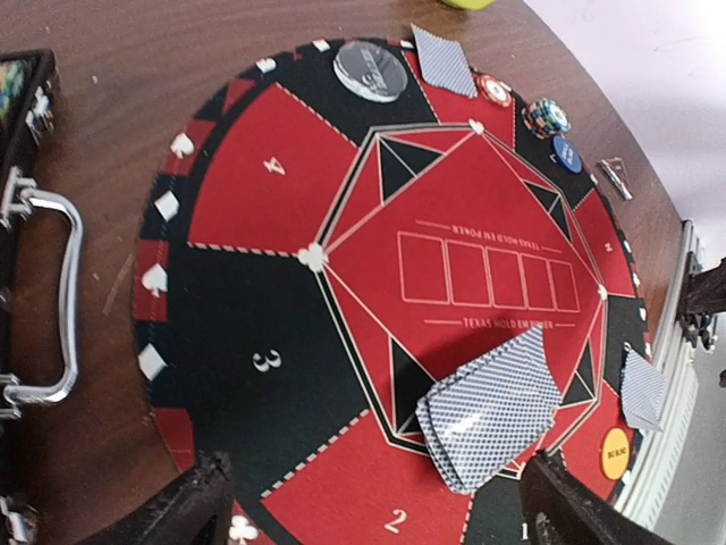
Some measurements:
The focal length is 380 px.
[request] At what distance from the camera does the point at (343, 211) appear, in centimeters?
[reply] Approximately 23.1 cm.
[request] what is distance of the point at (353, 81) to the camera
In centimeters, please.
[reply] Estimated at 26.2 cm.
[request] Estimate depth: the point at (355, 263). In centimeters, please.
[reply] The depth is 22.5 cm.
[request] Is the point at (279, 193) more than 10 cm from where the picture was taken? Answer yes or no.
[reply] Yes.
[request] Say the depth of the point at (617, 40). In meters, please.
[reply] The point at (617, 40) sits about 0.498 m away.
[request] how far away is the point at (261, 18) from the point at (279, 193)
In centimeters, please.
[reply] Approximately 17.4 cm.
